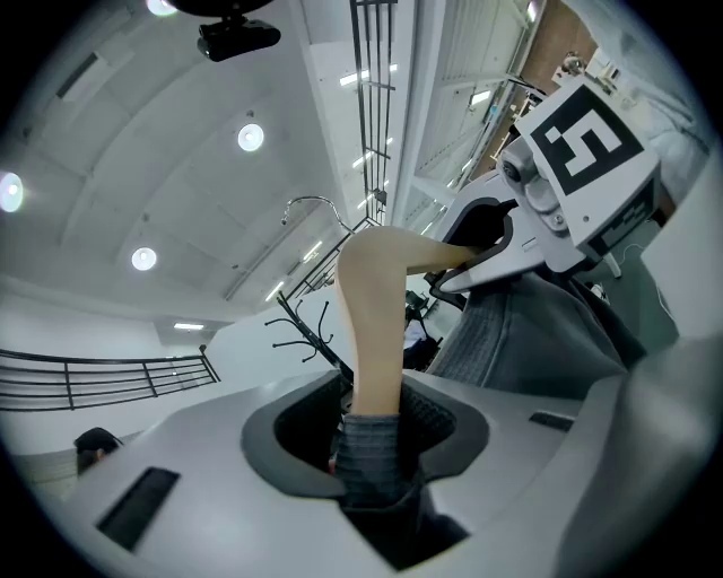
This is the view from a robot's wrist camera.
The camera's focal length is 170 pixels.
[request] What is the depth value of point (296,196)? Roughly is fine.
[reply] Around 4.9 metres.
[request] What is the distance between the camera and point (231,379)? Roughly is fine.
[reply] Around 2.9 metres.
[request] Point (225,274) to point (296,196), how far? Roughly is fine.
[reply] Around 3.4 metres.
[request] Point (305,306) is how far from the camera? Roughly is fine.
[reply] Around 3.1 metres.
